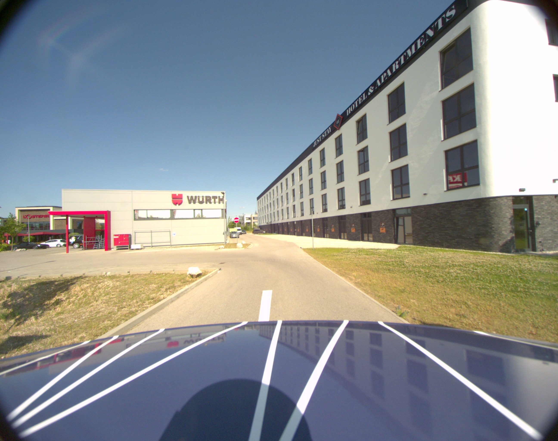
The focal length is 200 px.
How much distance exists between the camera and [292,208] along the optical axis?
1580 inches

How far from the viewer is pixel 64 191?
20583mm

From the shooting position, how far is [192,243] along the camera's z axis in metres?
23.7

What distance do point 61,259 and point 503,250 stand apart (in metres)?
30.3

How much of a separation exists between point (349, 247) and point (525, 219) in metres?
9.43

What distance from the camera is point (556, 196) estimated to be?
10088 millimetres

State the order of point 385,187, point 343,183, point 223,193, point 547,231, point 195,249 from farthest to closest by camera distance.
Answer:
point 343,183 → point 223,193 → point 195,249 → point 385,187 → point 547,231

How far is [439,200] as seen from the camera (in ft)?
41.1

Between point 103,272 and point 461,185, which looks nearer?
point 103,272

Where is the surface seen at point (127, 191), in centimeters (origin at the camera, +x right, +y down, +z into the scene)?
(-1717, -351, 2207)

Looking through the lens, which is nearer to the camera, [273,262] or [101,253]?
[273,262]

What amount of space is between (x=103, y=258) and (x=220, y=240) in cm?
1109

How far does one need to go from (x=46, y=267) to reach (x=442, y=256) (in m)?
23.7

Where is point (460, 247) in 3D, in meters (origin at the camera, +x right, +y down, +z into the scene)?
(10.54, 1.45, 11.47)

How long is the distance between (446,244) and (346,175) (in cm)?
1225

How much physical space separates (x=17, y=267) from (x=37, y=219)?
178 ft

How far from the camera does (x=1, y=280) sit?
9472mm

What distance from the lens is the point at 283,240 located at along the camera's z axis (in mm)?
26583

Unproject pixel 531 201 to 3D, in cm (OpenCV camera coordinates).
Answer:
(1278, -106, 997)

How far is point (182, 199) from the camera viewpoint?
23.6 meters

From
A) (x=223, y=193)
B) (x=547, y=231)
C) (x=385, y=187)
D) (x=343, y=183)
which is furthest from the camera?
(x=343, y=183)

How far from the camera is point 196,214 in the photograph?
2404 cm

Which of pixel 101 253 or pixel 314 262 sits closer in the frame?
pixel 314 262
